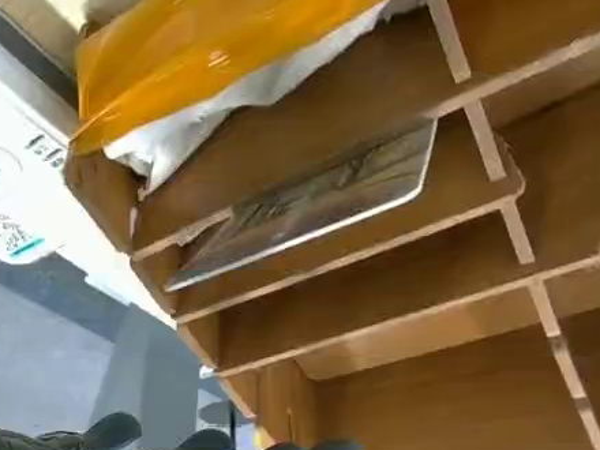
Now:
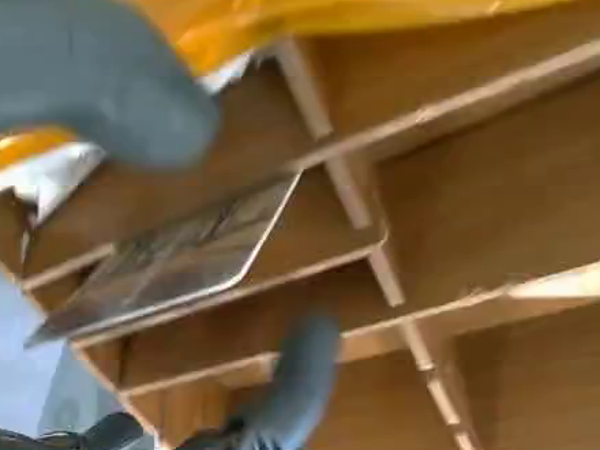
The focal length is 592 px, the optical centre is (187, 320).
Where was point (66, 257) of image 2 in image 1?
[180, 225]
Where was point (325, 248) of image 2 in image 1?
[455, 204]
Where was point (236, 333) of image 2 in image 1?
[346, 305]
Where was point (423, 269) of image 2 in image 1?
[555, 226]
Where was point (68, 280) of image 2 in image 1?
[172, 255]
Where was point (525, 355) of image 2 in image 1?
out of view
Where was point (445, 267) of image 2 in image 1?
[577, 224]
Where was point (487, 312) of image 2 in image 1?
[598, 291]
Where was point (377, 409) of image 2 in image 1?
[479, 395]
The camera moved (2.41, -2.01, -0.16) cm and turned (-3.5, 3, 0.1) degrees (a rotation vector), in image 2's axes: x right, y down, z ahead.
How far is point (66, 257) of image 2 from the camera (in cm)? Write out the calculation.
Match in image 1: (180, 225)
Lens distortion: small
Without the rotation = (180, 225) rotated by (3.5, -3, -0.1) degrees = (148, 187)
Parallax in x = 148 − 66 = 82 px
Pixels from centre = 148 − 187 = -39 px
Depth = (focal length × move right − pixels from centre × move ahead) / parallax = (592 × 2.41 − (-39) × (-0.16)) / 82 = (1426.72 − 6.24) / 82 = 1420.48 / 82 = 17.3 cm
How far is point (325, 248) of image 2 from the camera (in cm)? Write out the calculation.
Match in image 1: (455, 204)
Lens distortion: small
Without the rotation = (455, 204) rotated by (3.5, -3, -0.1) degrees = (422, 169)
Parallax in x = 422 − 325 = 97 px
Pixels from centre = 422 − 187 = 235 px
Depth = (focal length × move right − pixels from centre × move ahead) / parallax = (592 × 2.41 − 235 × (-0.16)) / 97 = (1426.72 − (-37.6)) / 97 = 1464.32 / 97 = 15.1 cm
